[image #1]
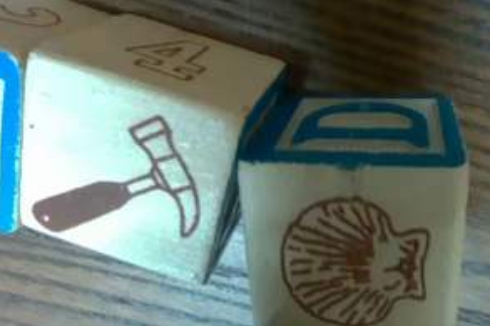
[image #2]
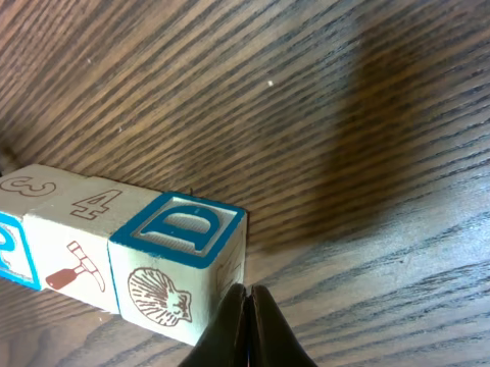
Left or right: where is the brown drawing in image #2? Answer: Left.
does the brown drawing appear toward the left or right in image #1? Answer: Right.
